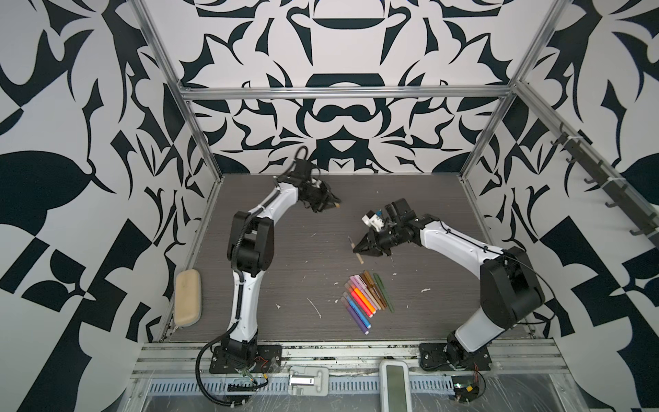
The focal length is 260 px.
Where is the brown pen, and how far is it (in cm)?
(361, 275), 90.9 cm
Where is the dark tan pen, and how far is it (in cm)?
(368, 276), 90.5 cm
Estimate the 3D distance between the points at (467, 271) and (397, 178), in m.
0.747
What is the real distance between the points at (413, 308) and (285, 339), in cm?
41.5
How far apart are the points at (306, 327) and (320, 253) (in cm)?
26.0
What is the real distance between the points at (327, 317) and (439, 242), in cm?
44.5
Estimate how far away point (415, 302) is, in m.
0.860
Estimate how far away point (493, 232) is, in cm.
107.8
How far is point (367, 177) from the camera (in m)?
1.254
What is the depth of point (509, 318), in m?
0.455
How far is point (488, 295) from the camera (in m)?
0.482
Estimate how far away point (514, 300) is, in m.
0.462
